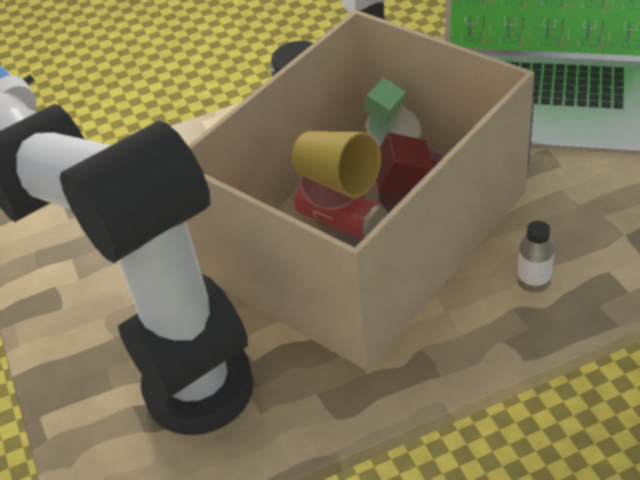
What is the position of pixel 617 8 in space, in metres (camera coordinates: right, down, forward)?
(0.490, -0.381, 1.635)

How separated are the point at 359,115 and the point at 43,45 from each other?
2.110 metres

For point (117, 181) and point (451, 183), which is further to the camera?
point (451, 183)

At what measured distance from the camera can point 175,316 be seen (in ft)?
3.690

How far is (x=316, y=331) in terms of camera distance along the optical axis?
1.305m

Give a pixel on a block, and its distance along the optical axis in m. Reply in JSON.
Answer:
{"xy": [384, 101], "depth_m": 1.438}

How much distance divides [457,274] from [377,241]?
264mm

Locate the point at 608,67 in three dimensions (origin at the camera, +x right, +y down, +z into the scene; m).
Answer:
(0.481, -0.288, 1.657)

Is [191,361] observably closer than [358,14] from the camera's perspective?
Yes

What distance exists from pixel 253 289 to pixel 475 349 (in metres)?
0.307

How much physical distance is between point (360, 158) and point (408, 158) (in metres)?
0.092

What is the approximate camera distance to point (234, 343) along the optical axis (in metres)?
1.189

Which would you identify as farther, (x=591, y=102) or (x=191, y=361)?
(x=591, y=102)

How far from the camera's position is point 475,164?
1296mm

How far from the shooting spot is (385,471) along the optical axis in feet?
6.947

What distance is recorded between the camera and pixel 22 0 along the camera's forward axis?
3.608 metres

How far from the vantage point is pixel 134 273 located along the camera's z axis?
1.079 m

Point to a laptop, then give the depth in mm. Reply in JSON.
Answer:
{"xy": [565, 64], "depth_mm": 1676}

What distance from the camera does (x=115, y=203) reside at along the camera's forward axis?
98.4cm
